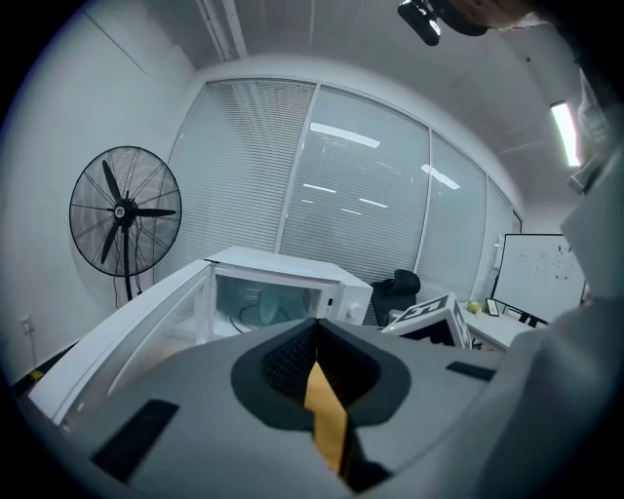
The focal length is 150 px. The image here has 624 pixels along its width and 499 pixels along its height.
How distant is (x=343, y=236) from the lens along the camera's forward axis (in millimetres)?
994

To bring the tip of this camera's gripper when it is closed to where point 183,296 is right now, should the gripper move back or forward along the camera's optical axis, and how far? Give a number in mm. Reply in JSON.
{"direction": "forward", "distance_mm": 65}

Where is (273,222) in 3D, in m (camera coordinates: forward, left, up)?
(0.951, 0.265, 0.174)

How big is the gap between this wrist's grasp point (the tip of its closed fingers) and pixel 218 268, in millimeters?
308

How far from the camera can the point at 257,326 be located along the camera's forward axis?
42.4cm

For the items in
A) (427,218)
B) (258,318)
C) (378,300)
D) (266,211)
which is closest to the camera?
(258,318)

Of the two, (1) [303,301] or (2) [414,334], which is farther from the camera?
(1) [303,301]

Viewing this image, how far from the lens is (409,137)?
3.180ft

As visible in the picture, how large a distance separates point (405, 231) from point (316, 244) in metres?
0.704

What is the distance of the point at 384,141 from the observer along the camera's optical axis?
95.4cm

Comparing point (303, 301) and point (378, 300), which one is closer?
point (303, 301)

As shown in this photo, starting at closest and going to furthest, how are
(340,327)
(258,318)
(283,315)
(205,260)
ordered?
(340,327) < (205,260) < (258,318) < (283,315)

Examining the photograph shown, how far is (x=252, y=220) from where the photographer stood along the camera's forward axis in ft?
3.067

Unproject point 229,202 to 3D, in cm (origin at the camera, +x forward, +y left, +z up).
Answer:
(90.5, 57.4, 32.0)

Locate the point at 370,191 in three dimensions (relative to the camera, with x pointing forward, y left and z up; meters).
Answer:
(0.982, -0.414, 0.413)

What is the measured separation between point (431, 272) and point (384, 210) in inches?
28.69

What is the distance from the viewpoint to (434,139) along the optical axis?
991 mm

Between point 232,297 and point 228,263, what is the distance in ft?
0.943

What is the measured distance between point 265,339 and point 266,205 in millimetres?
971

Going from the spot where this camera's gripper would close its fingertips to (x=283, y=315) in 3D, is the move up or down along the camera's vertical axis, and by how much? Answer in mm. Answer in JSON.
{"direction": "down", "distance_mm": 200}

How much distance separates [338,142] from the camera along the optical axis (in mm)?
927

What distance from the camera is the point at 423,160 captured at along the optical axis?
39.29 inches

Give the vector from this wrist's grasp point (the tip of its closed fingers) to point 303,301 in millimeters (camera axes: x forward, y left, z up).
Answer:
(435, 45, -150)

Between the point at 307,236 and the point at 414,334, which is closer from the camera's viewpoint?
the point at 414,334

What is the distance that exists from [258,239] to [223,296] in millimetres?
518

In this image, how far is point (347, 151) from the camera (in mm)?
939

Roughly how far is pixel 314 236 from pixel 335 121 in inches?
35.67
